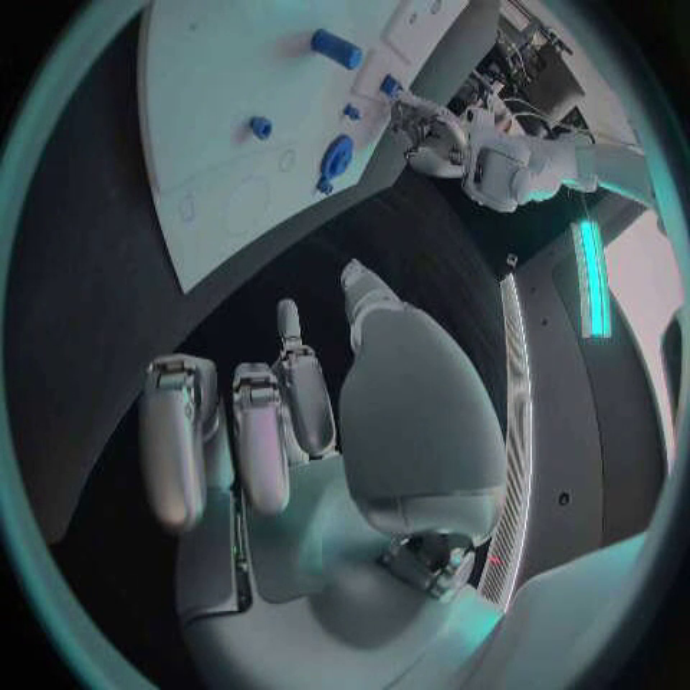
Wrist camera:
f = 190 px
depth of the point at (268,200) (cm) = 20
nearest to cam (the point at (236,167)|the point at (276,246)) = point at (236,167)
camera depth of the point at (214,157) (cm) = 11
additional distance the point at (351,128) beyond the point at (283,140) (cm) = 6
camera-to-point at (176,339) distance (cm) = 21
